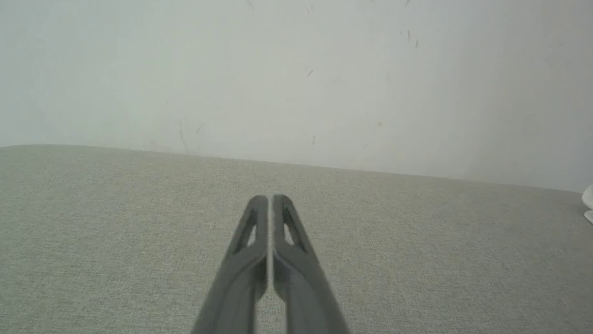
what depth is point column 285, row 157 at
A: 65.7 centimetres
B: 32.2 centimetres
A
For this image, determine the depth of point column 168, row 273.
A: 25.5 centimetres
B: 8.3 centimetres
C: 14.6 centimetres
A
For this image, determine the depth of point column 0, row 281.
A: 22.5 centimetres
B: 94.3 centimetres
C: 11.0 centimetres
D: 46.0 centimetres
A
